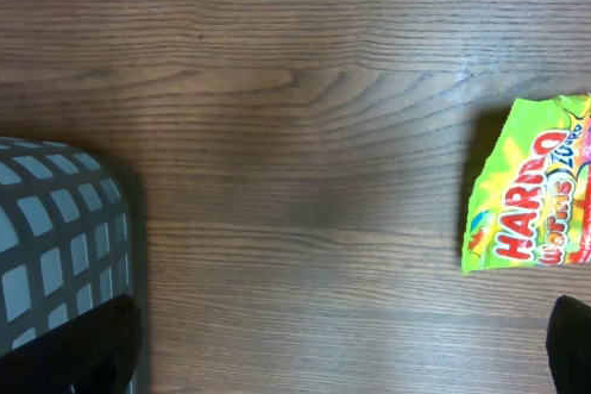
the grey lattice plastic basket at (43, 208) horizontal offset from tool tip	left by 153 millimetres
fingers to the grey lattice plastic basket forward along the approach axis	101 millimetres
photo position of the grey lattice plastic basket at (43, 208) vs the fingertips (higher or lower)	higher
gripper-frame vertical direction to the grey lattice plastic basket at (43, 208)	down
